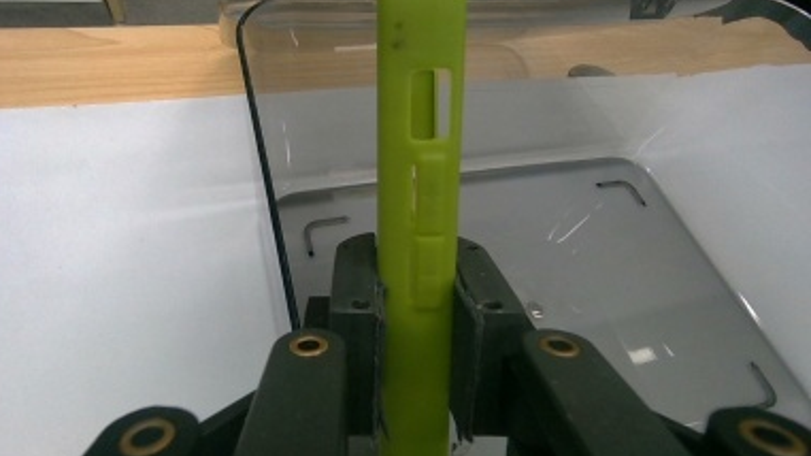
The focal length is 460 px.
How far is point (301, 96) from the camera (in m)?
0.261
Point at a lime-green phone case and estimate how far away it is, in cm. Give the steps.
Location: (420, 173)
Edges: (377, 247), (456, 247)
Apparent size = 456 - 377 = 79 px
Real size ≈ 1.5 cm
Depth = focal length × real size / apparent size = 460 × 1.5 / 79 = 8.7 cm
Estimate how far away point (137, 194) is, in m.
0.213
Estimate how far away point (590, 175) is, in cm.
26.2
